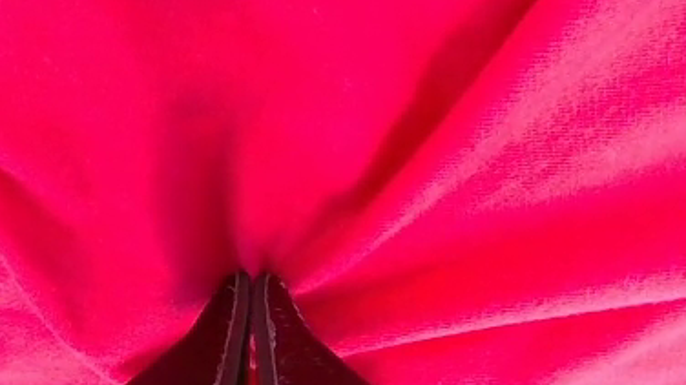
Compared with the fingertips, the pink cloth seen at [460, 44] sits off to the side by 0.037 m right.
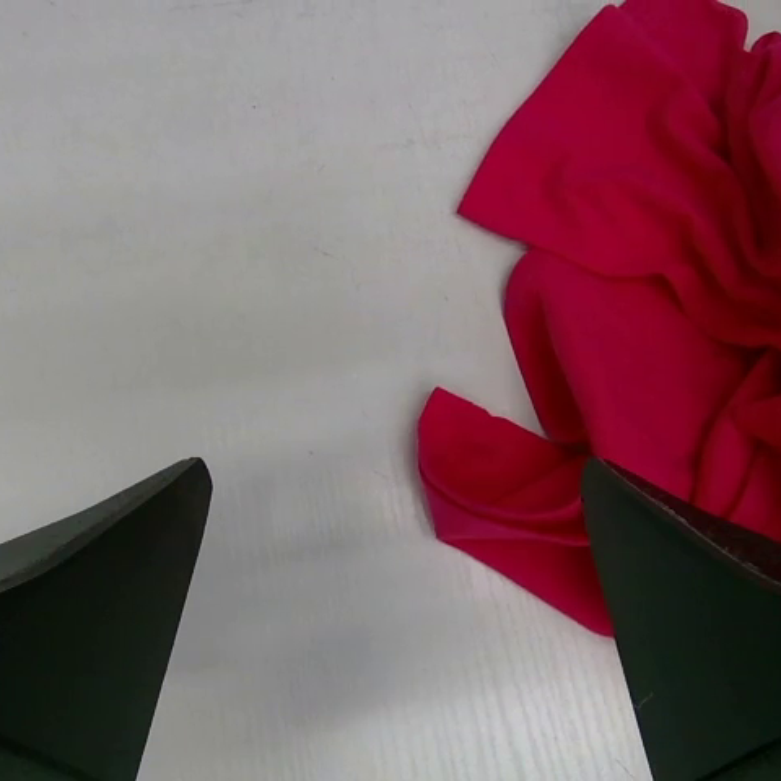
Compared with the fingertips, the pink cloth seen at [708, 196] sits off to the side by 0.137 m right.
